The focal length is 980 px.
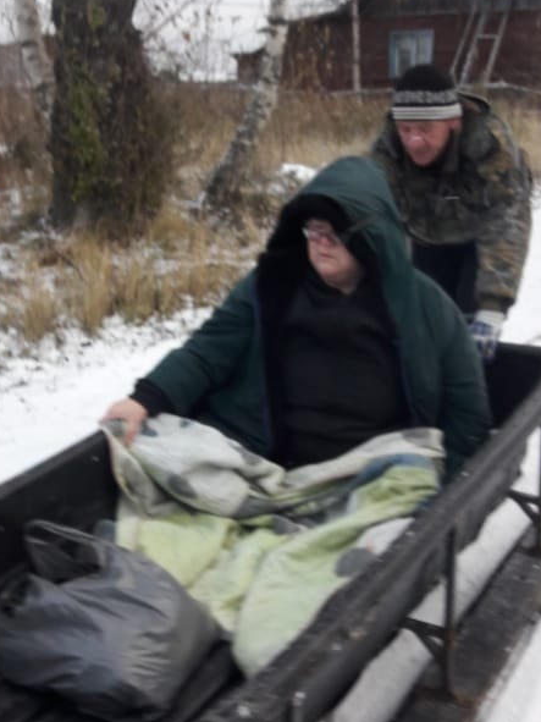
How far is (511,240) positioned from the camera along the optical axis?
11.4ft

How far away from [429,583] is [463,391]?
0.67m

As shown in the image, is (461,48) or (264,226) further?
(461,48)

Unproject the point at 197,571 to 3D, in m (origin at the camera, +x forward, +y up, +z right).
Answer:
(2.67, -0.57, -0.20)

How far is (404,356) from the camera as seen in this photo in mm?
2832

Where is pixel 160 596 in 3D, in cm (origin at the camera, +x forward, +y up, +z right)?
(228, -54, -25)

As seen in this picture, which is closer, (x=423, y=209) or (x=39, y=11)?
(x=423, y=209)

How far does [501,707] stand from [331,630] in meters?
1.01

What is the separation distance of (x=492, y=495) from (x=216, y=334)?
0.97 metres

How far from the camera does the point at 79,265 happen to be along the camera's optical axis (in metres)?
6.43

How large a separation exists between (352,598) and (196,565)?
0.85 m

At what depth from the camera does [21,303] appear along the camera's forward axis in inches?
233

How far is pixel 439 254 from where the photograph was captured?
3.94 meters

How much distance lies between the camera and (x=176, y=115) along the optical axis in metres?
7.75

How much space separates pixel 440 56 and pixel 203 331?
28164mm

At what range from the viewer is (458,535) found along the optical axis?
8.07 feet

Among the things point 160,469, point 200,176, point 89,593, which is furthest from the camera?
point 200,176

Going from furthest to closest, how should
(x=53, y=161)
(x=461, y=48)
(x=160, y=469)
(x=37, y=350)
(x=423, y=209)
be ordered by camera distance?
(x=461, y=48) → (x=53, y=161) → (x=37, y=350) → (x=423, y=209) → (x=160, y=469)

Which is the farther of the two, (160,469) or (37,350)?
(37,350)

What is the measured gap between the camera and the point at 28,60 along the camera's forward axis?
26.3 feet

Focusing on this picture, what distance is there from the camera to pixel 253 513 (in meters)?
2.89

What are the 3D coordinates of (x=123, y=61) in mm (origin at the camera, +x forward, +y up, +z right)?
(7310, 2259, -1106)

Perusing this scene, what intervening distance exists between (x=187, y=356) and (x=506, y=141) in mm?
1430
